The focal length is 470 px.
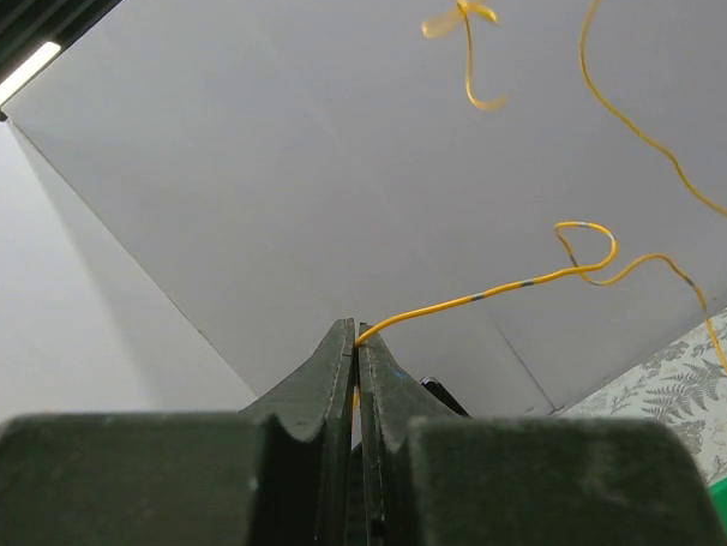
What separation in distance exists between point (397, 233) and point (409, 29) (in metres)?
0.31

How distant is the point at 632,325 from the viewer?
815 millimetres

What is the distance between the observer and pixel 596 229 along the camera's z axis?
0.78 m

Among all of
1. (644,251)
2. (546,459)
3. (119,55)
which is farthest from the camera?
(644,251)

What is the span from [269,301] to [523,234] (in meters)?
0.44

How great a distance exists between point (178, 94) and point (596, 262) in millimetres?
735

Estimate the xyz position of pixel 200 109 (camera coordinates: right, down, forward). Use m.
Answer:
(-0.255, -0.256, 0.736)

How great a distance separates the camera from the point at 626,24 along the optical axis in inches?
28.19

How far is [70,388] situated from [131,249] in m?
0.34

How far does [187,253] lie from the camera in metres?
0.78

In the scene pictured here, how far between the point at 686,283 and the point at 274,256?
0.70 m

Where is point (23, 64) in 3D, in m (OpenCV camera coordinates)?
(-1.647, -1.011, 2.250)

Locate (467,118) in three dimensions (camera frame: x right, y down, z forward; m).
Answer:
(0.164, -0.244, 0.744)

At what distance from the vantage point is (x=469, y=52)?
72.3cm

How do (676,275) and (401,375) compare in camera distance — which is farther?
(676,275)

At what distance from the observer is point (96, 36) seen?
2.331 ft

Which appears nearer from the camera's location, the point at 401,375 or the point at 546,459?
the point at 546,459

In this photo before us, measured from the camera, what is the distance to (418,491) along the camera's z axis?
0.03 meters

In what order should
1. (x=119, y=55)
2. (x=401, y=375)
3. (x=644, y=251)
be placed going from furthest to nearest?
(x=644, y=251)
(x=119, y=55)
(x=401, y=375)

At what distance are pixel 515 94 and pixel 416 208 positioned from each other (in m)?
0.23

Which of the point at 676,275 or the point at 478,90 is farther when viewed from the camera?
the point at 676,275

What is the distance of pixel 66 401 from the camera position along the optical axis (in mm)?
479

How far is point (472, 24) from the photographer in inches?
28.15
